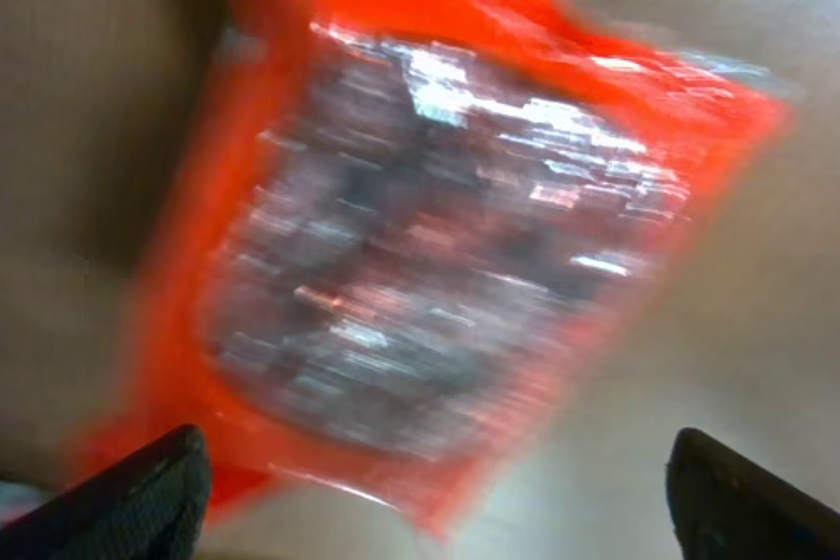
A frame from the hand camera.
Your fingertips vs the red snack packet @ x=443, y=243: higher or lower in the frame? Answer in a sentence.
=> In the frame, the fingertips appear lower than the red snack packet @ x=443, y=243.
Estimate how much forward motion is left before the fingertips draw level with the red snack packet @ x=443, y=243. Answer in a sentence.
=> Measured along the approach axis, the fingertips are short of the red snack packet @ x=443, y=243 by 2.6 in.
